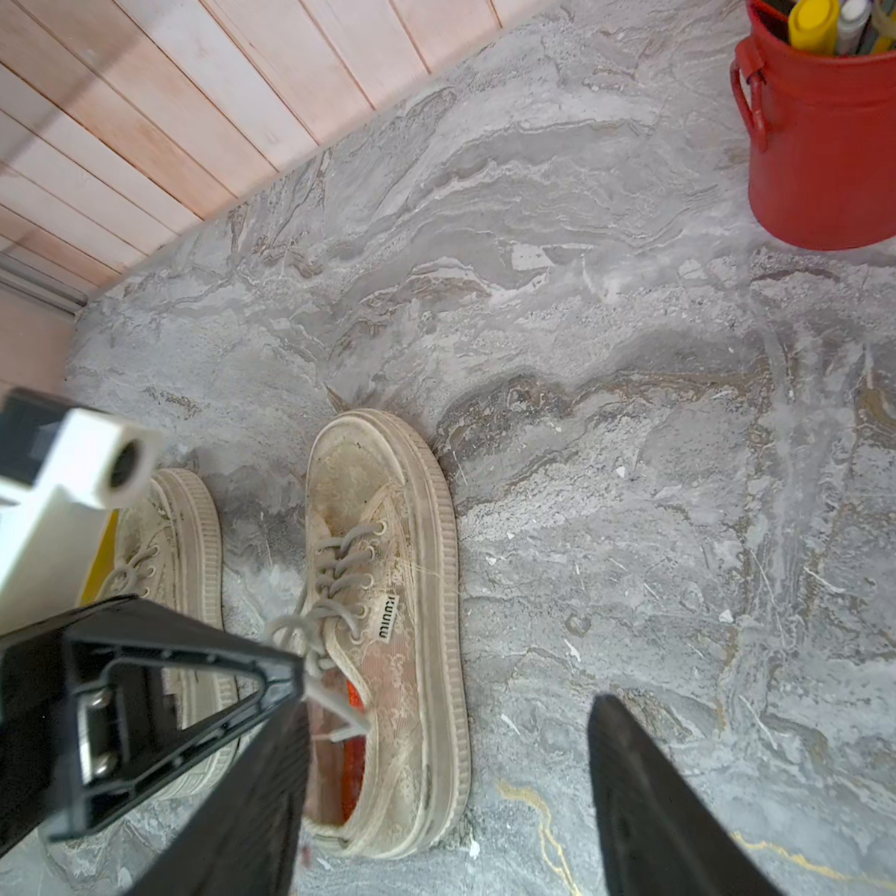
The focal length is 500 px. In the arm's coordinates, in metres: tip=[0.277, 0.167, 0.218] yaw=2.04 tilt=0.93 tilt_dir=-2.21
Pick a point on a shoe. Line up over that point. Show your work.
Shoe: at (373, 632)
Going straight down, the gripper lands at: (655, 666)
Error right in the image: about -0.134 m
Error up in the image: about 0.014 m
Image right, in the arm's axes = (cos(yaw), sin(yaw)) = (cos(2.04), sin(2.04)) = (-0.452, 0.892)
Image up, in the arm's axes = (-sin(yaw), cos(yaw)) = (-0.892, -0.452)
Move = error right * image right + error up * image up = -0.134 * (-0.452, 0.892) + 0.014 * (-0.892, -0.452) = (0.048, -0.126) m
Target = tip + move = (0.277, 0.167) + (0.048, -0.126) = (0.325, 0.041) m
Length of the move = sqrt(0.048^2 + (-0.126)^2) = 0.135 m
Lined up before moving (within 0.02 m)? 0.135 >= 0.02, so no
